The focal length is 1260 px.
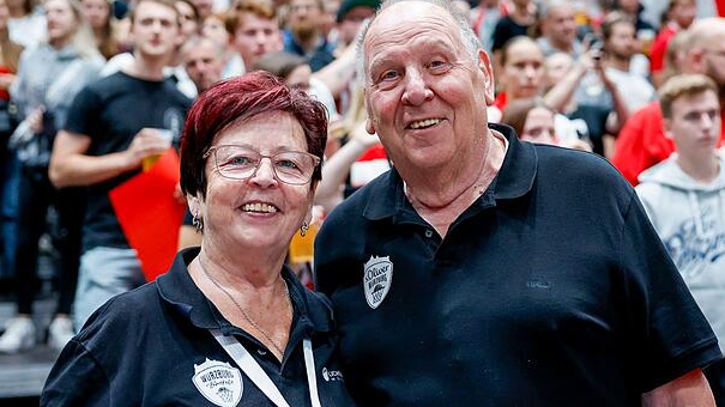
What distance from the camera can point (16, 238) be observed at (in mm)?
7367

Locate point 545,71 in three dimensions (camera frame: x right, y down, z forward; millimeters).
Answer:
(1110, -802, 7618)

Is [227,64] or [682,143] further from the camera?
[227,64]

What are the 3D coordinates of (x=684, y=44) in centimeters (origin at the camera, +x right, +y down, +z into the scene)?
(153, -75, 594)

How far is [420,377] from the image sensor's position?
260cm

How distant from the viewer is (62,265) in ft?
22.7

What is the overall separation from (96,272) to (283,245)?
2763mm

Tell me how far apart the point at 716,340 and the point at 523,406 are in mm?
447

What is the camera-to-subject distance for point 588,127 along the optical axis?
757 cm

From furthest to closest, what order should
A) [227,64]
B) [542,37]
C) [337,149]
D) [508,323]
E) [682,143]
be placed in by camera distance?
[542,37] → [227,64] → [337,149] → [682,143] → [508,323]

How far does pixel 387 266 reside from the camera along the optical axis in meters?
2.71

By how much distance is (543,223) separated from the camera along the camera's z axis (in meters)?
2.60

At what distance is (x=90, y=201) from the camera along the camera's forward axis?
5477mm

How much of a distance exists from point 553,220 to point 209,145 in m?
0.73

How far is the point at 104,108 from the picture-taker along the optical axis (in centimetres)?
534

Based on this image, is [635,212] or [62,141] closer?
[635,212]

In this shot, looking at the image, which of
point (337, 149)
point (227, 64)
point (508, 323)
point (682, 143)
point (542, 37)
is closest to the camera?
point (508, 323)

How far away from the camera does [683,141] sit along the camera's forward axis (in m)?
4.84

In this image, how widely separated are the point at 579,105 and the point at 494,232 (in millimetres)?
5365

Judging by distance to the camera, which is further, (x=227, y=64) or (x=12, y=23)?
(x=12, y=23)

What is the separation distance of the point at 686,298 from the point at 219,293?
38.3 inches

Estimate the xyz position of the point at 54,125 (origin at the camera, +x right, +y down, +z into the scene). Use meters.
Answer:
(-1.73, -0.44, 7.15)

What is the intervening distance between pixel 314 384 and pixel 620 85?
19.3 feet
